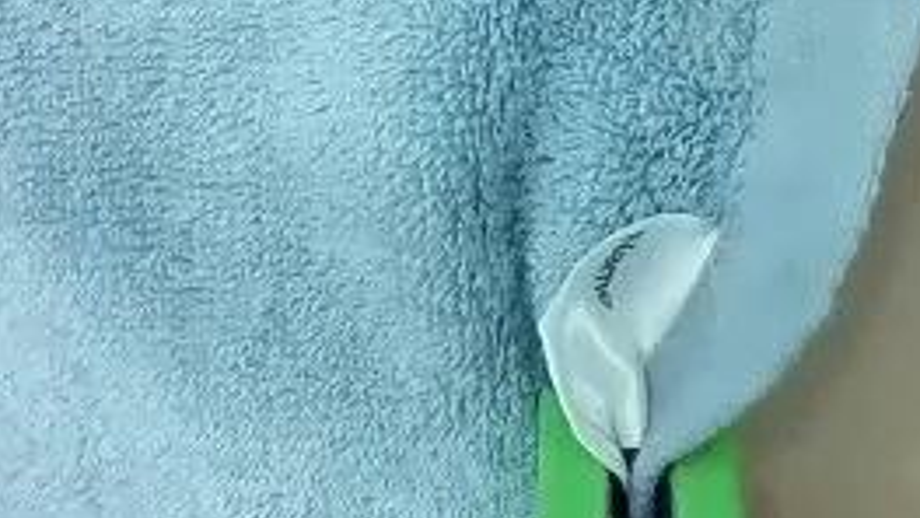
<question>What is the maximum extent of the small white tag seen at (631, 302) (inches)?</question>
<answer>The length of the small white tag seen at (631, 302) is about 0.9 in.</answer>
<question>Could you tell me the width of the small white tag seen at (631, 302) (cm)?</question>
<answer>The small white tag seen at (631, 302) measures 1.2 cm across.</answer>
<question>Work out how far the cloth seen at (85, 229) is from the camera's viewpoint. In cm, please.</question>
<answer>From where the picture was taken, the cloth seen at (85, 229) is about 14.3 cm away.</answer>
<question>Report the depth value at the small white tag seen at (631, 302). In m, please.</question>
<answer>The small white tag seen at (631, 302) is at a depth of 0.130 m.</answer>
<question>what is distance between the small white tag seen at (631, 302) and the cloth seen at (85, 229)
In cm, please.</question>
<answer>The cloth seen at (85, 229) lies at a distance from the small white tag seen at (631, 302) of about 6.7 cm.</answer>
